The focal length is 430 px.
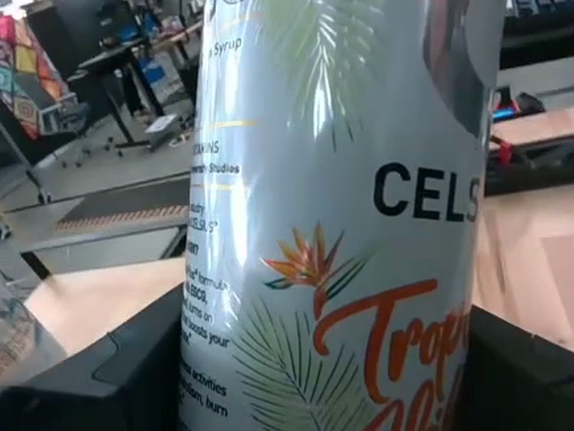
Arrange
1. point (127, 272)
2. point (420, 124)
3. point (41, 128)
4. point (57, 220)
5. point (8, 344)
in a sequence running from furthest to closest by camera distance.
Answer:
point (41, 128), point (57, 220), point (127, 272), point (8, 344), point (420, 124)

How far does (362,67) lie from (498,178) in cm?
47.6

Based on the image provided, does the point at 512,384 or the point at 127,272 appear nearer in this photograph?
the point at 512,384

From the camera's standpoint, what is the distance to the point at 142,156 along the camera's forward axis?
3.906 m

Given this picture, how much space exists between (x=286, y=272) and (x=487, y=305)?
1.175 ft

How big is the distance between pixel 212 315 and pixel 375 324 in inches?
1.01

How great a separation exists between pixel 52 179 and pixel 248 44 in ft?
16.070

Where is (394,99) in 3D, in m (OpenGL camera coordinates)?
(0.015, 0.017, -0.062)

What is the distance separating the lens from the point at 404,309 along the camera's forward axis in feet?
0.215

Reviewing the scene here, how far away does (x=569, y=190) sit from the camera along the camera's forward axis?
454 mm

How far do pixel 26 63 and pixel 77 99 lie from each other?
0.696 metres

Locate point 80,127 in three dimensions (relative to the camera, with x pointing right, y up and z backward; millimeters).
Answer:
(-2260, 967, -4573)

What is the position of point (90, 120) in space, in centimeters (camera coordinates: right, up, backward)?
(-218.3, 105.0, -463.1)

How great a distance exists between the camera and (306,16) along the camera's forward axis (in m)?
0.063

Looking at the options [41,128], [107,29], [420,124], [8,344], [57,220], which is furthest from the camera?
[41,128]

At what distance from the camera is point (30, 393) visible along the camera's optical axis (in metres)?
0.040

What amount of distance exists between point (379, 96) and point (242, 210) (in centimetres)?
2.6

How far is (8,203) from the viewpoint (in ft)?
12.779

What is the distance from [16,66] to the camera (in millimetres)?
4453

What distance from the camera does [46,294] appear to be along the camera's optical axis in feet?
1.142

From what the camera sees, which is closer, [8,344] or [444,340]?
[444,340]

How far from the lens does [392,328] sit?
6.5 centimetres

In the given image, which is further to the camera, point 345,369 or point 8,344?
point 8,344
